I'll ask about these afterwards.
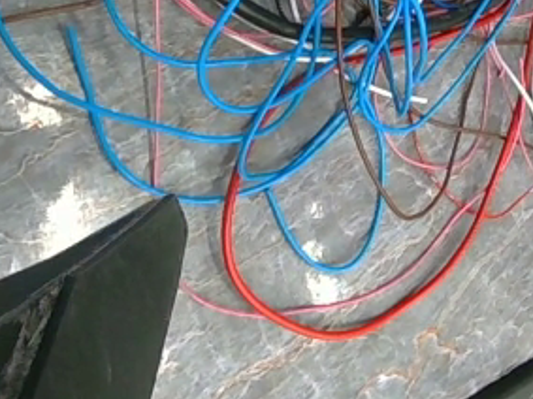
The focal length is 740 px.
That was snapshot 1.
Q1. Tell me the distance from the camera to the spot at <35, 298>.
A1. 0.099 meters

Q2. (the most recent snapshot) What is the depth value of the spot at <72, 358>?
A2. 0.103 meters

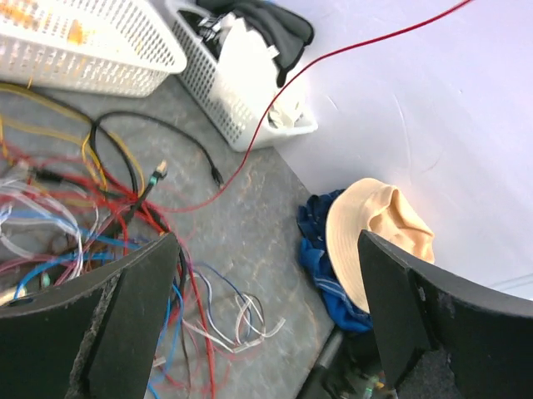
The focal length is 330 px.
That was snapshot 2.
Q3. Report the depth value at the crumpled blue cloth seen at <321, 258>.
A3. 0.567 meters

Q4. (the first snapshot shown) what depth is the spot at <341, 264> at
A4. 0.287 meters

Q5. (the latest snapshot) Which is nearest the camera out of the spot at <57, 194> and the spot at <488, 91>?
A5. The spot at <57, 194>

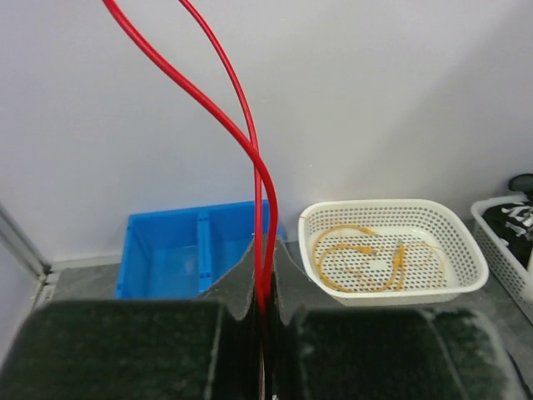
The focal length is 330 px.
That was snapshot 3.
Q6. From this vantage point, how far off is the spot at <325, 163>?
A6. 0.665 meters

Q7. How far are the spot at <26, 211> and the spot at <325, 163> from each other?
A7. 0.605 meters

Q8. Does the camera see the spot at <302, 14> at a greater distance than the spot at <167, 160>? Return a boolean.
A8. False

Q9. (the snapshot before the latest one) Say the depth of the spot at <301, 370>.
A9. 0.433 meters

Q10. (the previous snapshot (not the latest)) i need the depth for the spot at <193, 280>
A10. 0.397 meters

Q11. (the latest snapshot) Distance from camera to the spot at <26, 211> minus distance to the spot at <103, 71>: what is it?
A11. 0.156 meters

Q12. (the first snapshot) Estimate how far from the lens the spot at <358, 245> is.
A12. 0.291 meters

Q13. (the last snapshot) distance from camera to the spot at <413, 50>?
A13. 0.528 meters

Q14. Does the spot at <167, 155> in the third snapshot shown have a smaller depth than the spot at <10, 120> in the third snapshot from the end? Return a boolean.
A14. False

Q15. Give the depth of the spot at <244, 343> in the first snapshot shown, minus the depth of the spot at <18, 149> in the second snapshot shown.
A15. -0.083 meters

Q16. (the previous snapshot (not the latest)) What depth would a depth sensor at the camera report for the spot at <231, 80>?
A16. 0.618 meters

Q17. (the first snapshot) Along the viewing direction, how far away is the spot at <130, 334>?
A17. 0.125 meters

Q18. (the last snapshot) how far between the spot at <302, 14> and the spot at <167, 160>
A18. 0.335 meters

